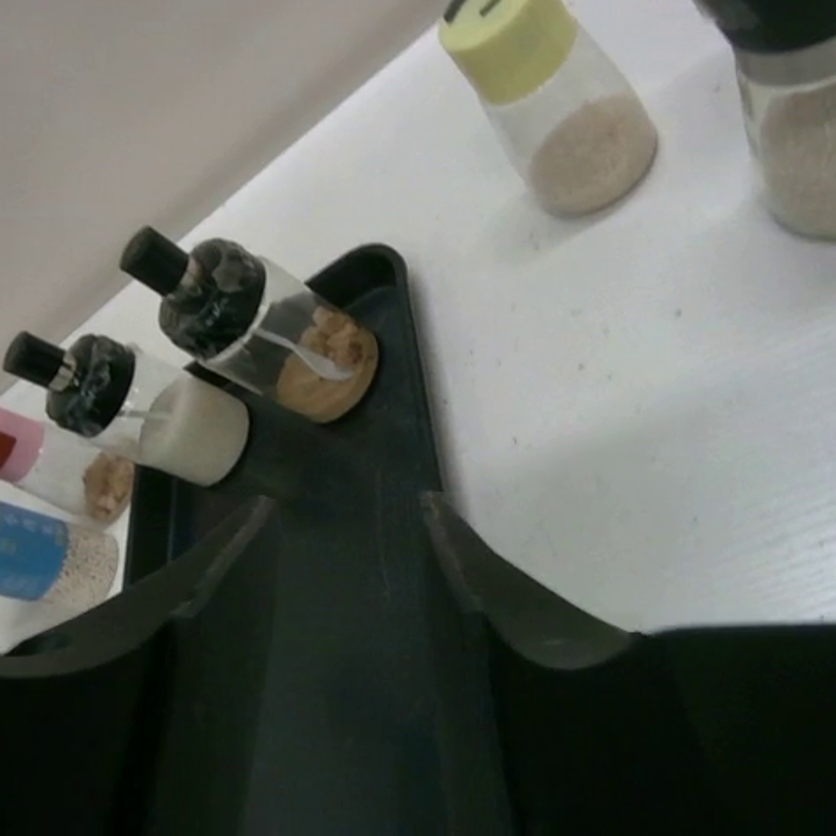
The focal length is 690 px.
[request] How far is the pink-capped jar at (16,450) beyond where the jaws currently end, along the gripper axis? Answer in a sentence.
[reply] Counting only the direction the gripper points, the pink-capped jar at (16,450) is ahead of the jaw tips by 8.0 in.
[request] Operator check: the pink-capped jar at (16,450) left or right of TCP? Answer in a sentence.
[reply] The pink-capped jar at (16,450) is positioned to the gripper's left.
